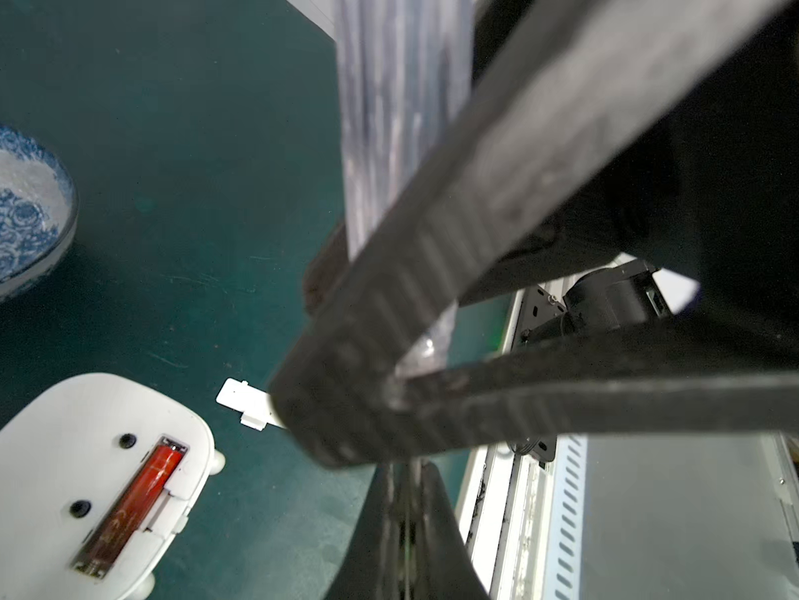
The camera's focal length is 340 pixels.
How far ahead of the fingertips, along the gripper's axis, is the battery at (142,499)?
[A] 15.6 cm [B] 4.4 cm [C] 6.7 cm [D] 10.2 cm
-> B
The gripper must shift which way to line up with the battery at (142,499), left or right?
[A] left [B] right
-> A
The alarm at (38,468): still ahead of the fingertips after they advance 3 cm in the direction they face?
[A] Yes [B] No
-> A
Along the gripper's own up/down axis, how far is the battery at (142,499) from the gripper's pointing line?
[A] up 7.5 cm [B] down 7.5 cm
-> B
Check: the alarm at (38,468) lies to the left of the end effector?
[A] Yes [B] No
-> A
